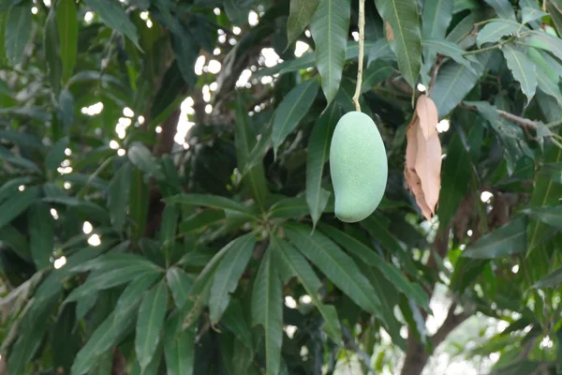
**Question:** The curled dry leaf @ <423, 157>: how wide in m?
**Answer:** 0.04 m.

**Question:** What is the true length of the unripe mango fruit, not its size in pixels in m?
**Answer:** 0.10 m.

**Question:** Jaw opening for the unripe mango fruit in m?
**Answer:** 0.06 m.

**Question:** Please tell me how long the curled dry leaf @ <423, 157> is. In m, please.
**Answer:** 0.15 m.

**Question:** distance camera the green leaf @ <319, 161>
In m, please.
**Answer:** 1.55 m.

